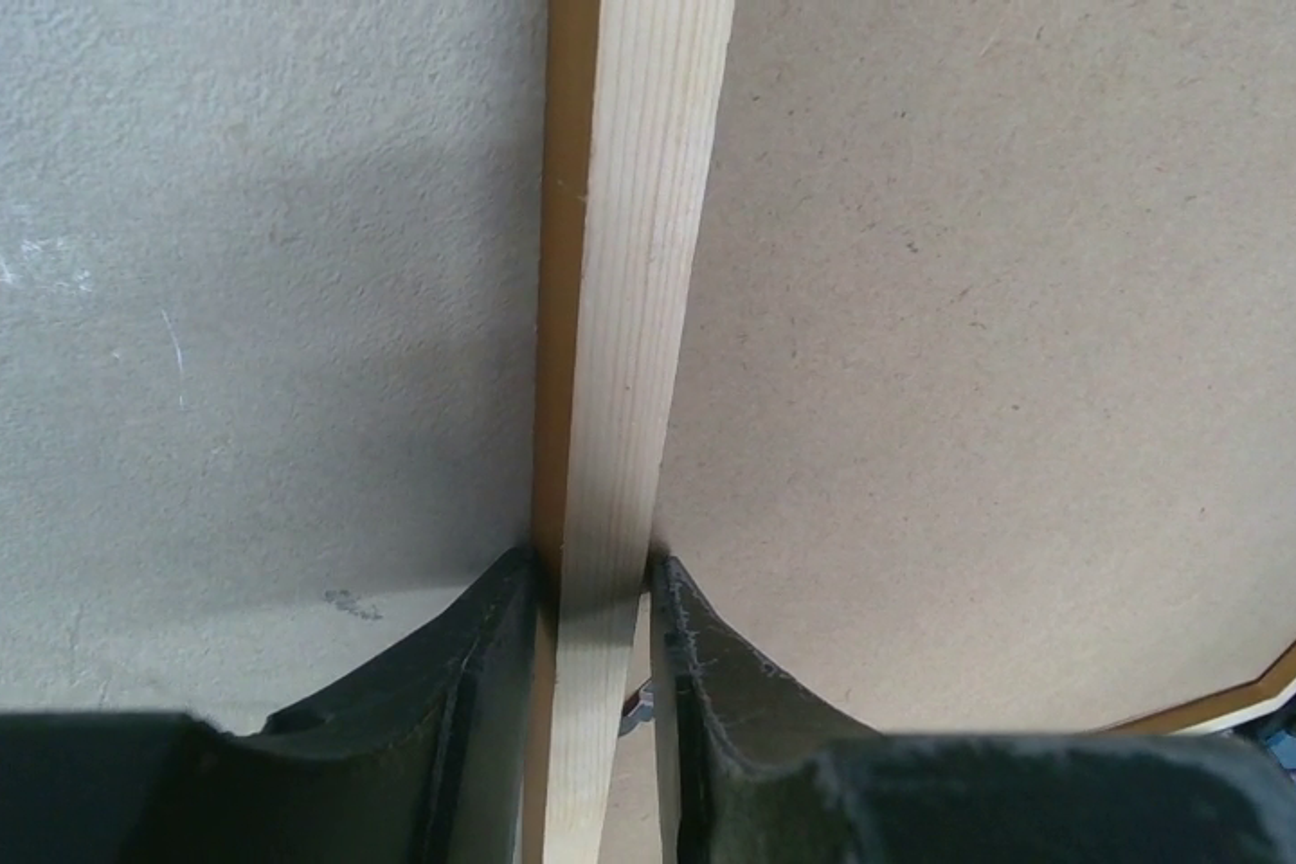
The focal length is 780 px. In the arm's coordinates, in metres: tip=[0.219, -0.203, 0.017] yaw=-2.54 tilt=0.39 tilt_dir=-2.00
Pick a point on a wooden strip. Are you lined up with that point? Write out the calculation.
Wooden strip: pixel (638, 49)
Going straight down, the gripper lands at: (595, 565)
Offset right in the picture ≈ 0.004 m
Offset up in the picture ≈ 0.091 m
Picture right, in the arm's axes = (cos(yaw), sin(yaw)) = (cos(-2.54), sin(-2.54)) = (-0.824, -0.566)
Picture up, in the arm's axes = (-sin(yaw), cos(yaw)) = (0.566, -0.824)
Move = offset right * picture right + offset up * picture up = 0.004 * (-0.824, -0.566) + 0.091 * (0.566, -0.824) = (0.048, -0.077) m
Goal = tip + move = (0.219, -0.203) + (0.048, -0.077) = (0.267, -0.280) m
Length of the move = sqrt(0.048^2 + (-0.077)^2) = 0.091 m
Lined up (within 0.02 m)? 0.091 >= 0.02, so no
